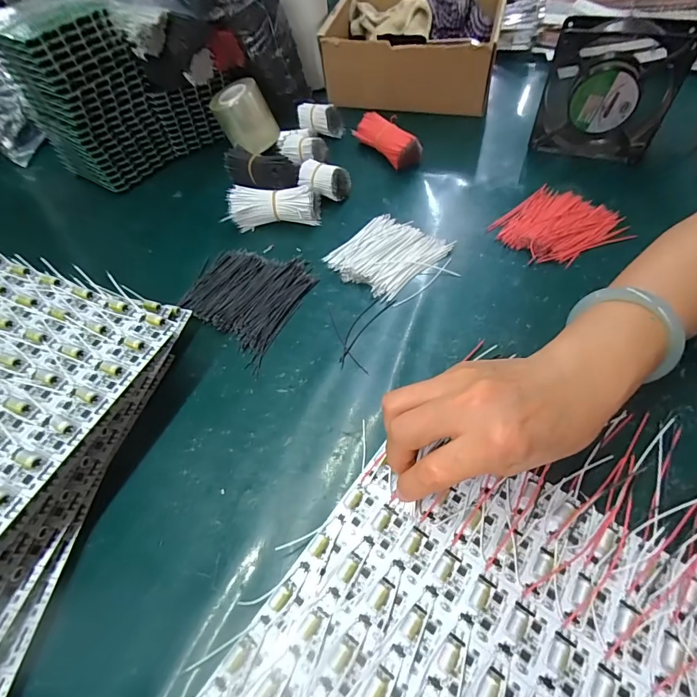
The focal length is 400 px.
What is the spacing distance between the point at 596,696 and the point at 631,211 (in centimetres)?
47.5

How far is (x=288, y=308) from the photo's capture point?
0.360 meters

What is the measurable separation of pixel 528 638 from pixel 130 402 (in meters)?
0.295

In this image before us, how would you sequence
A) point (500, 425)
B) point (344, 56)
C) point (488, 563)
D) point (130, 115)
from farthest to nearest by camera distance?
1. point (344, 56)
2. point (130, 115)
3. point (488, 563)
4. point (500, 425)

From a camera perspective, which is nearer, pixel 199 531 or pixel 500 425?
pixel 500 425

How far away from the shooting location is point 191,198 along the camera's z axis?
46.6 centimetres

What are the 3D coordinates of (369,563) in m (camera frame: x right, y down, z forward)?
(0.013, 0.130, 0.245)

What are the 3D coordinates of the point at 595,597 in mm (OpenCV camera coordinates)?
(139, 140, 227)

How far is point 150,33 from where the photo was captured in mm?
394

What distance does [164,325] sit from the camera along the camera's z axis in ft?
0.946

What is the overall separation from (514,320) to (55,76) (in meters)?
0.471

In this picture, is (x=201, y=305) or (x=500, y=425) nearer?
(x=500, y=425)

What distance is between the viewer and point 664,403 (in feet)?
0.958

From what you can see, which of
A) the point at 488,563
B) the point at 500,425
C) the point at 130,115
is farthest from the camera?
the point at 130,115

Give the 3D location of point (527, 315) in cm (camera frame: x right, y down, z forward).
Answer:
(15.4, -2.8, 34.5)

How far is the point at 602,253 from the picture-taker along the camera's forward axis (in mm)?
378

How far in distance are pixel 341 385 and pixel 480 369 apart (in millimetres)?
120

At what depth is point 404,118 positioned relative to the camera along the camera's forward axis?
542 millimetres

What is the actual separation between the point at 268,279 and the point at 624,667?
35.9 cm

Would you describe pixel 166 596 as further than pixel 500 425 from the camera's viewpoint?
Yes

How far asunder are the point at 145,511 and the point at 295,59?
51.9 centimetres

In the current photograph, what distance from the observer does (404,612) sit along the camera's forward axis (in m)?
0.228

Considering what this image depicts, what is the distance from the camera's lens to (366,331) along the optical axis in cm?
34.5
